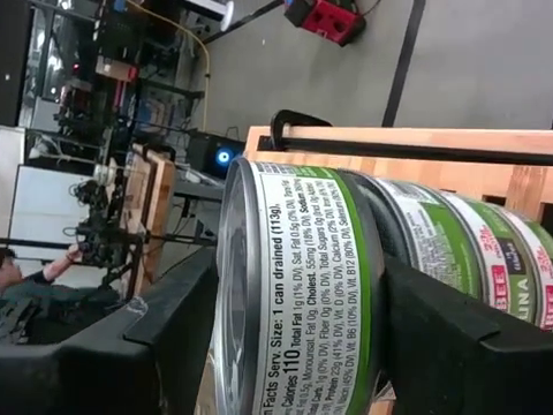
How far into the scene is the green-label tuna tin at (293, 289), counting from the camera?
Approximately 8 cm.
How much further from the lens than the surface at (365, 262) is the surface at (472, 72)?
Depth difference is 123 cm.
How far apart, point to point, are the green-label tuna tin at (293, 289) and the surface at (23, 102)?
Roughly 475 cm in a straight line.
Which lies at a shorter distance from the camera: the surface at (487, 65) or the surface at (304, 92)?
That would be the surface at (487, 65).
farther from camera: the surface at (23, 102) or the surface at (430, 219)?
The surface at (23, 102), by depth.
